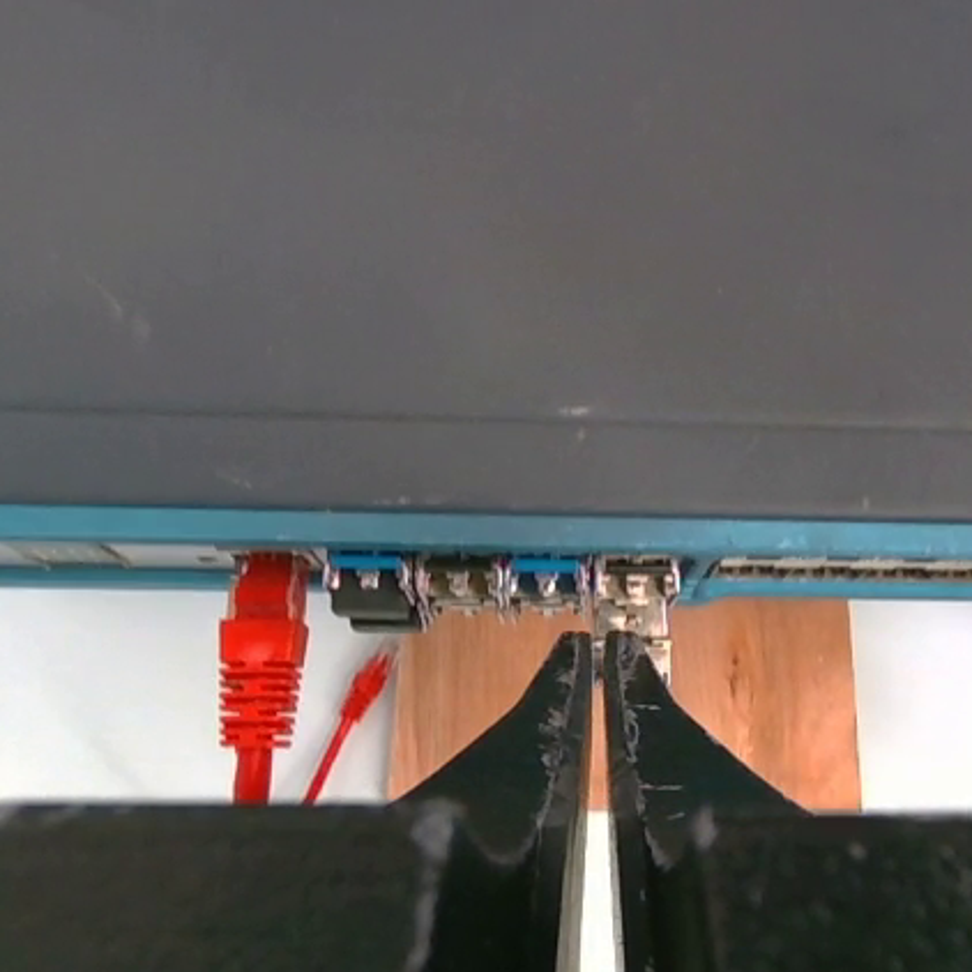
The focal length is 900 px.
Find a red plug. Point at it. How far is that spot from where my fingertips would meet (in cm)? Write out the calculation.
Where the fingertips would meet: pixel (595, 655), depth: about 14.9 cm
Red plug: pixel (263, 632), depth: about 15.6 cm
Forward = object depth - fingertip depth = 15.6 - 14.9 = 0.7 cm
Right of the fingertips: about -5.8 cm
Down from the fingertips: about -0.3 cm
Distance = sqrt(forward^2 + right^2 + down^2) = sqrt(0.7^2 + (-5.8)^2 + (-0.3)^2) = 5.8 cm
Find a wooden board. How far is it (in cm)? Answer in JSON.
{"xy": [765, 678], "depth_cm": 43.5}
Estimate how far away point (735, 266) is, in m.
0.155
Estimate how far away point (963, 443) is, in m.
0.149
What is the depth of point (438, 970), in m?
0.041
